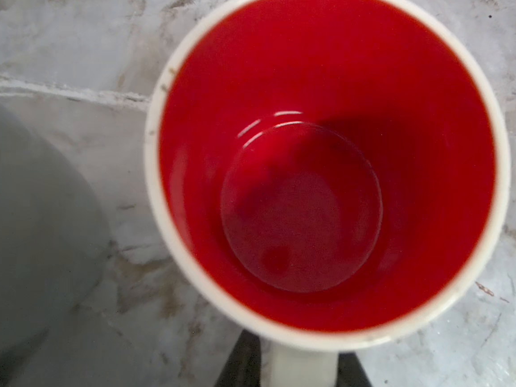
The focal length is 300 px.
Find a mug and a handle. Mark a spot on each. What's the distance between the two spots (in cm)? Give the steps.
Mug: at (326, 146), depth ≈ 13.3 cm
Handle: at (299, 378), depth ≈ 6.6 cm
Difference across the image ≈ 5.5 cm
Depth difference = 13.3 - 6.6 = 6.7 cm
Total distance = √(difference across the image² + depth difference²) = √(5.5² + 6.7²) = 8.7 cm
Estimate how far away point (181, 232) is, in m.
0.063
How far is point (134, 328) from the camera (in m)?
0.127
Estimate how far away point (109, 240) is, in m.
0.135
